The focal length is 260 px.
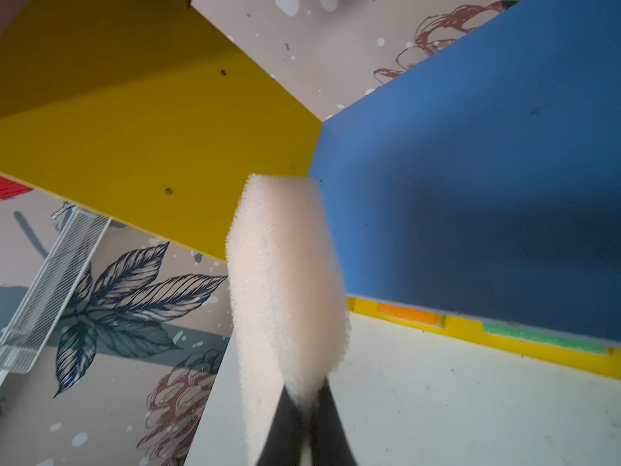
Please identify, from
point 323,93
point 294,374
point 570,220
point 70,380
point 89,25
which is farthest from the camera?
point 70,380

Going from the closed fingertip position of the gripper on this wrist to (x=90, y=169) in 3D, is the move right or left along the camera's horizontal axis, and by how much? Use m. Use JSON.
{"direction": "left", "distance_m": 0.163}

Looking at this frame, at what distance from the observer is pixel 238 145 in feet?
0.88

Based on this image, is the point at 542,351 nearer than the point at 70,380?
Yes

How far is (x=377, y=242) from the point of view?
19.4cm

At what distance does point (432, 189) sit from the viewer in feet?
0.57

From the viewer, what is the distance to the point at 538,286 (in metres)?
0.12

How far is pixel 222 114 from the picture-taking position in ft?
0.85

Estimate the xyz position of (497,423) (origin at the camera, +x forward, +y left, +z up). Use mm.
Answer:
(217, -152, -145)

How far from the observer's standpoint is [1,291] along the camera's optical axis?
1.502 ft

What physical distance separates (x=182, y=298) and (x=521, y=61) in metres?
0.68

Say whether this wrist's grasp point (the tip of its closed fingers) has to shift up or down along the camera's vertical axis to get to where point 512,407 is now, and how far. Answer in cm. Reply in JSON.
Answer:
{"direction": "down", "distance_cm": 8.2}

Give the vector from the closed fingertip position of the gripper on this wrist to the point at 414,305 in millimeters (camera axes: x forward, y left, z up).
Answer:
(60, -63, 9)

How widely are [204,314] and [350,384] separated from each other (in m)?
0.45

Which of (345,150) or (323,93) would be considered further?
(323,93)

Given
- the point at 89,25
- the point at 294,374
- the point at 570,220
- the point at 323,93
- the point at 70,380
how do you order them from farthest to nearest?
the point at 70,380
the point at 323,93
the point at 89,25
the point at 570,220
the point at 294,374

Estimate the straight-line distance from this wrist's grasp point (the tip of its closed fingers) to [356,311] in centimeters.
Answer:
27.1

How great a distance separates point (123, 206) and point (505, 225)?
25.8 centimetres

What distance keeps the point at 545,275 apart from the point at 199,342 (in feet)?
2.28

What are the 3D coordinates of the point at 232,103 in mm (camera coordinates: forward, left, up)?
(265, 80, 124)

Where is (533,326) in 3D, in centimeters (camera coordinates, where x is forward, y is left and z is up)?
(11.2, -9.3, -3.6)

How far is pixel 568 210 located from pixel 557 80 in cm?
7.3

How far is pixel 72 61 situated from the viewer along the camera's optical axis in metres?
0.19

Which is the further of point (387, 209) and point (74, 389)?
point (74, 389)

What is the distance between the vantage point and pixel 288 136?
1.006 feet

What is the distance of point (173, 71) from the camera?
232mm

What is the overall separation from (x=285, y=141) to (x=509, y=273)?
247 mm
